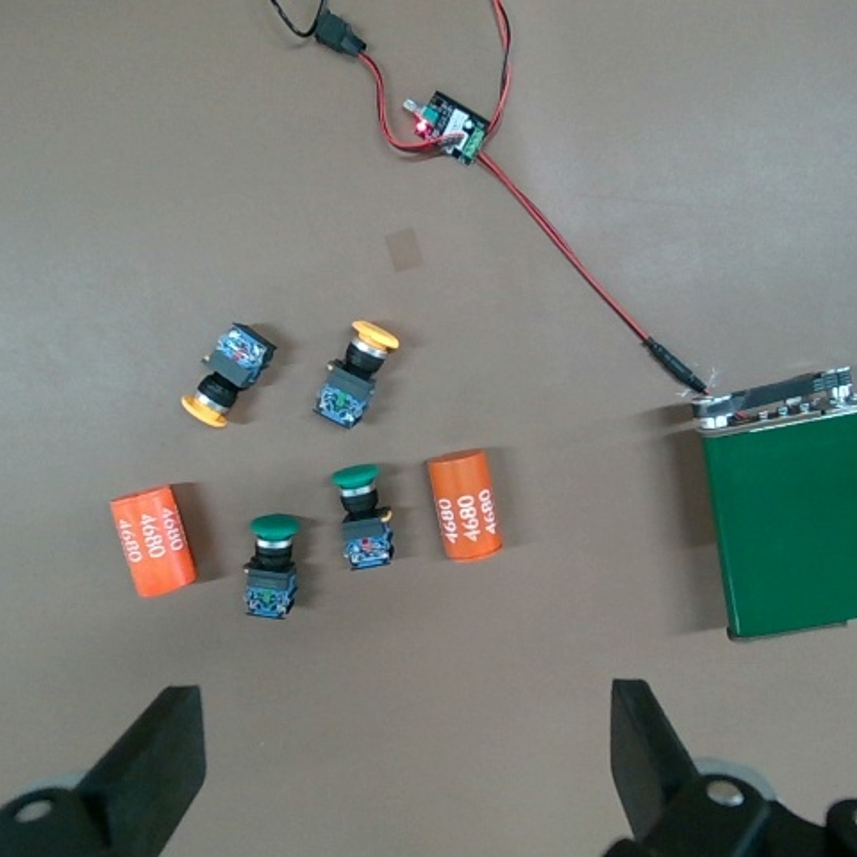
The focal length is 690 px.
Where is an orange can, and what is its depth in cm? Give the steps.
Pixel: (147, 516)
Edges: (139, 493), (170, 591)
Size in the image = √((170 - 139)² + (591 - 493)²) = 103 px
True size ≈ 8.2 cm
Distance = focal length · true size / size in the image = 690 · 8.2 / 103 = 54.9 cm
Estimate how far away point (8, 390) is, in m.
0.57
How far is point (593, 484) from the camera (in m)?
0.56
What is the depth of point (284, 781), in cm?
60.5
